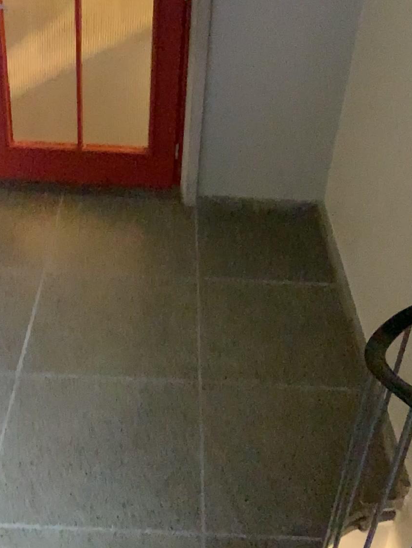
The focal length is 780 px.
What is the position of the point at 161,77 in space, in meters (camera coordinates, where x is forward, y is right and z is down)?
(3.94, -0.23, -1.01)

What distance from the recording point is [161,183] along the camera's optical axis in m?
4.22

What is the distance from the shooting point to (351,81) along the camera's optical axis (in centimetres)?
371

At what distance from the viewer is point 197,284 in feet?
11.9

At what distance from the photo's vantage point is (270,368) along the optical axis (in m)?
3.23

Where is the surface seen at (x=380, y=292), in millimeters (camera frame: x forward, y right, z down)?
(3179, 703, 72)

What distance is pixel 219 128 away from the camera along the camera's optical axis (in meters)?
3.92

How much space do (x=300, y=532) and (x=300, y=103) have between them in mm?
2104

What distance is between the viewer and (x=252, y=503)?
2681mm

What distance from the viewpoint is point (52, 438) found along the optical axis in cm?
285

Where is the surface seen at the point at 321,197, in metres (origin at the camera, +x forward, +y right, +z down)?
(4.18, 0.62, -0.41)

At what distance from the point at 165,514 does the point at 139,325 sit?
0.96 metres

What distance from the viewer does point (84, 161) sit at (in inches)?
164

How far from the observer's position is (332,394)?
3.13 metres

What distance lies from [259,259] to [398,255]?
40.5 inches
